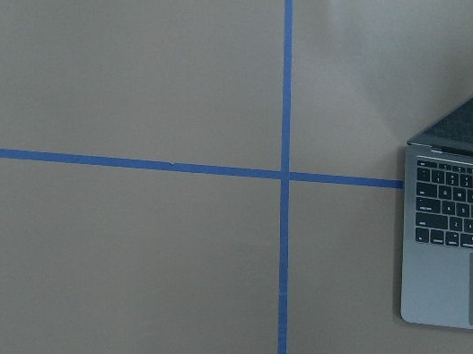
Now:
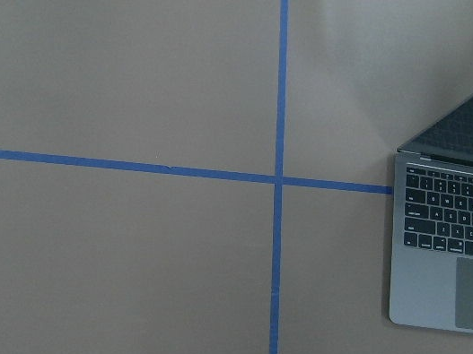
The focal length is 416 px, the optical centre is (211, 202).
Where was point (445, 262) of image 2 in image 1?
[458, 258]
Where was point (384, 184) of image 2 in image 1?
[394, 178]
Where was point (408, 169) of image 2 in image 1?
[419, 162]
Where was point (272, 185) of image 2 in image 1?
[278, 180]
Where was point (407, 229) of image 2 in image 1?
[418, 225]
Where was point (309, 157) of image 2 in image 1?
[316, 151]
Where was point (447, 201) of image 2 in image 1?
[459, 194]
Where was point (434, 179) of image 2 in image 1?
[446, 172]
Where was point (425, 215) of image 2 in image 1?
[437, 210]
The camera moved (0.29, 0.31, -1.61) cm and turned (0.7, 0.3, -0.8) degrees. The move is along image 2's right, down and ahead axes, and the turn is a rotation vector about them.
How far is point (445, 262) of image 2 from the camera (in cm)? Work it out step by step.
Match in image 1: (458, 258)
Lens distortion: small
Corrected for the turn = (458, 258) rotated by (-0.7, -0.3, 0.8) degrees = (455, 266)
Parallax in x = 455 - 445 = 10 px
Pixels from centre = 455 - 211 = 244 px
Depth = (focal length * move right - pixels from centre * move ahead) / parallax = (416 * 0.29 - 244 * (-1.61)) / 10 = (120.64 - (-392.84)) / 10 = 513.48 / 10 = 51.3 cm
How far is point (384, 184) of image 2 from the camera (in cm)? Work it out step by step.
Match in image 1: (394, 178)
Lens distortion: small
Corrected for the turn = (394, 178) rotated by (-0.7, -0.3, 0.8) degrees = (392, 186)
Parallax in x = 392 - 384 = 8 px, too small to triangulate
Estimated depth ≈ 52.8 cm
